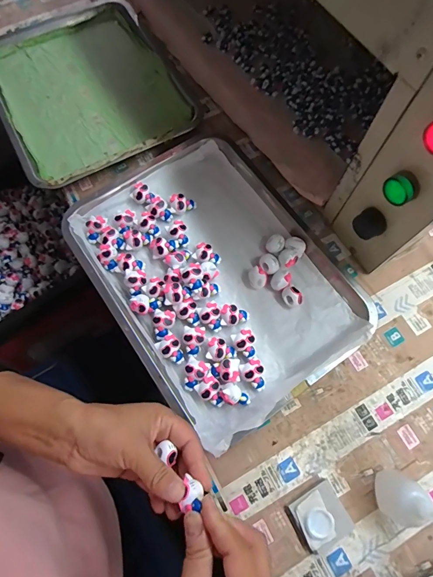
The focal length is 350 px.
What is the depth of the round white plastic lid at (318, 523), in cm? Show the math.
Opposite edges: (320, 508), (320, 540)
Real span ≈ 3.3 cm
Apparent span = 540 - 508 = 32 px
Distance from the camera = focal length · real span / apparent span = 350 · 3.3 / 32 = 36.1 cm
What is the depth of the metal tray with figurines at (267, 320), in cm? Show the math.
Opposite edges: (113, 186), (284, 402)
Real span ≈ 34.5 cm
Apparent span = √((284 - 113)² + (402 - 186)²) = 275 px
Distance from the camera = focal length · real span / apparent span = 350 · 34.5 / 275 = 43.9 cm
